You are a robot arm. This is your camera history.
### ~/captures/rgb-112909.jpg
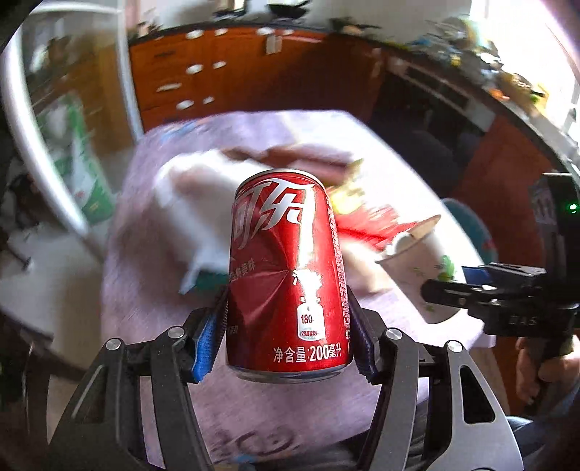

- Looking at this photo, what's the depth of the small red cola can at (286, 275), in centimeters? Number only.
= 8.7
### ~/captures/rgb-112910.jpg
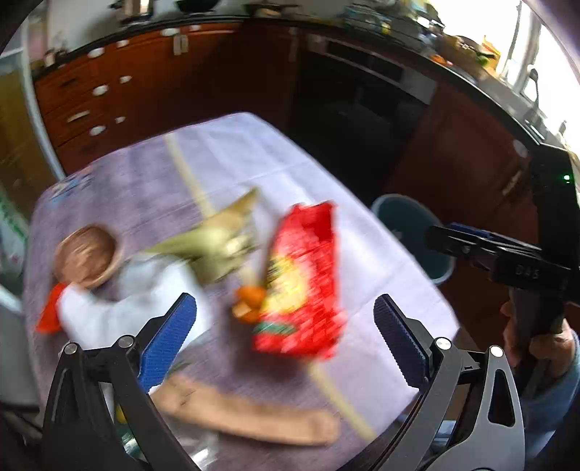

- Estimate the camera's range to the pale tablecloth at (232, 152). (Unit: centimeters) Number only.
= 38.0
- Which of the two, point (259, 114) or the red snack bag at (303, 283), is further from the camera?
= point (259, 114)
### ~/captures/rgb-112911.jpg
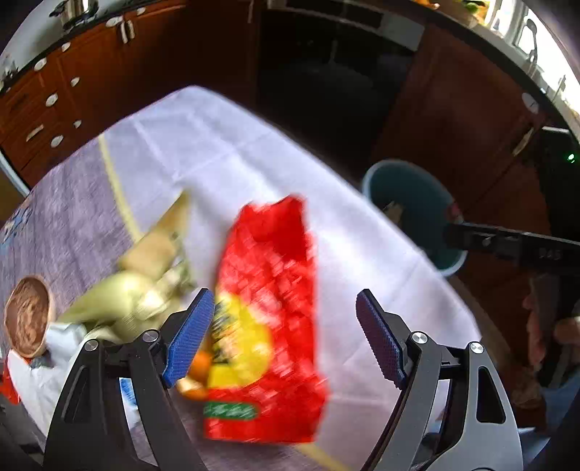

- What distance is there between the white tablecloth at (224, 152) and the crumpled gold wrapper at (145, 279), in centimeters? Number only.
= 17.9
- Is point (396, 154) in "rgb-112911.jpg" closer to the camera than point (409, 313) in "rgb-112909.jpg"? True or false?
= false
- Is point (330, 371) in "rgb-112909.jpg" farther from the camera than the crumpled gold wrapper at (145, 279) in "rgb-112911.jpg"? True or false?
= false
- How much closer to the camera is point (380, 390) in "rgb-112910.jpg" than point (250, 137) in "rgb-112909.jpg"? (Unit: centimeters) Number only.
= 26.6
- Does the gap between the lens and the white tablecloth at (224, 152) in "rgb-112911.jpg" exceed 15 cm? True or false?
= true
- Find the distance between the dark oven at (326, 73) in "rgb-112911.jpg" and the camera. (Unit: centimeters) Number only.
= 58.5
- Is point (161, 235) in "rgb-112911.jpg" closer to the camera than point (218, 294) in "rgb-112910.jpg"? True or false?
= true
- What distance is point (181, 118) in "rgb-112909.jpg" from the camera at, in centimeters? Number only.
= 114.3
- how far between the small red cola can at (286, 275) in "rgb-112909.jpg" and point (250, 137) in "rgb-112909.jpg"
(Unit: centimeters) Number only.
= 43.5
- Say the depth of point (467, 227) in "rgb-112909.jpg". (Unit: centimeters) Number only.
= 50.4
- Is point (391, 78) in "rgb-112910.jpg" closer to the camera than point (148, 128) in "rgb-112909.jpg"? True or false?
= true
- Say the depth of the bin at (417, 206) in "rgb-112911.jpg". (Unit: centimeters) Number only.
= 41.8
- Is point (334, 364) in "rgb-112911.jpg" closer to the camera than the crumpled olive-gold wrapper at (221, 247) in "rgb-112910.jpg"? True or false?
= true
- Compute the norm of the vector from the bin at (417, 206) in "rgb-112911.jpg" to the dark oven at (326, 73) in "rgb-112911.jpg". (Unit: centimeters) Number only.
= 52.4
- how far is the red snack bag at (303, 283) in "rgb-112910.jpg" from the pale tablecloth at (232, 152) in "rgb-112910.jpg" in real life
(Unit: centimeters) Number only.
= 27.6
